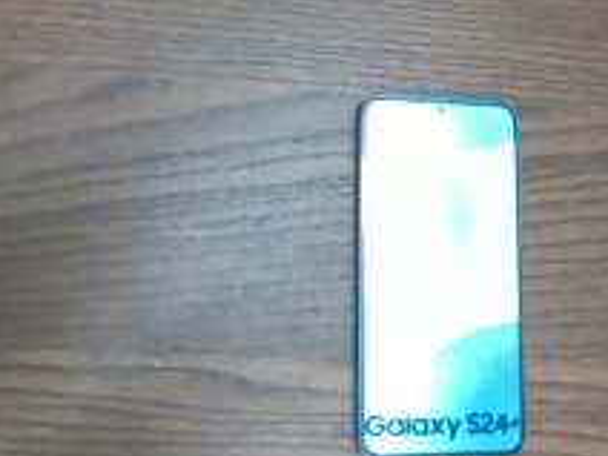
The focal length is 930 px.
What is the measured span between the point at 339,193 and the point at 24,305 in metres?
0.142

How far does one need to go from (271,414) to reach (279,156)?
0.364 feet

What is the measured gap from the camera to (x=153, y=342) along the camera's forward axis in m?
0.401

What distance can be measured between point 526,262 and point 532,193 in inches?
1.28

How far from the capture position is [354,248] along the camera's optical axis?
1.378ft

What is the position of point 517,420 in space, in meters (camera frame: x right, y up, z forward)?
(0.095, -0.084, 0.420)

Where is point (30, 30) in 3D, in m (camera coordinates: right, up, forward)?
(-0.118, 0.086, 0.401)

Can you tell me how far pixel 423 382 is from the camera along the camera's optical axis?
16.26 inches

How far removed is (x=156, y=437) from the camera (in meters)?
0.399

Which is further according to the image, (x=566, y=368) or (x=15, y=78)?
(x=566, y=368)

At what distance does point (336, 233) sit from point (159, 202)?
79 millimetres

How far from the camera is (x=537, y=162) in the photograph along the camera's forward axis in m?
0.440

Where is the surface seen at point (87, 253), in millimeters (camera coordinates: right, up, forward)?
(-90, -10, 399)

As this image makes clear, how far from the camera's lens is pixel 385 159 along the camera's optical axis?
0.417 m

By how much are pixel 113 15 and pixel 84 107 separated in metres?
0.043

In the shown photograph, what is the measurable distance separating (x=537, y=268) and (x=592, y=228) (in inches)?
1.37

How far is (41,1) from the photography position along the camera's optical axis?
1.321ft

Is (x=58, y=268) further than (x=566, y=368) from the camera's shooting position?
No

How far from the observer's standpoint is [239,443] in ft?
1.328

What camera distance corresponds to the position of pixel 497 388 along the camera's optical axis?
1.374ft
